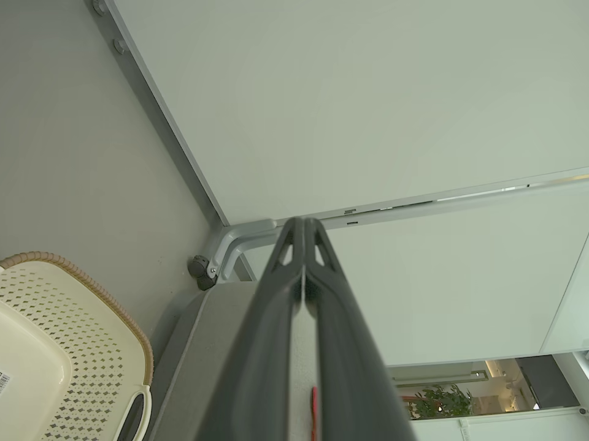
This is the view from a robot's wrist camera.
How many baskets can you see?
One
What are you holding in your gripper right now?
Nothing
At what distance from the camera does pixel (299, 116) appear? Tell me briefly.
Maybe 76.1 cm.
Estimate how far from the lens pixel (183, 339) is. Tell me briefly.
Depth: 67.1 cm.
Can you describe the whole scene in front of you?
The view is tilted, with large plain white panels and a grey metal frame with a dark caster wheel taking up much of it. A cream perforated basket with a tan rim sits at the lower left, and the gripper's grey fingers reach up from the bottom. At the lower right there is some green foliage and a brighter area in the background.
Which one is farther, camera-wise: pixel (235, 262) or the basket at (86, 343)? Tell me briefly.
Pixel (235, 262) is further away.
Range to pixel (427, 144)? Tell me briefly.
78.5 cm, roughly.
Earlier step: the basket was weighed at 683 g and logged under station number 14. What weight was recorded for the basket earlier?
683 g
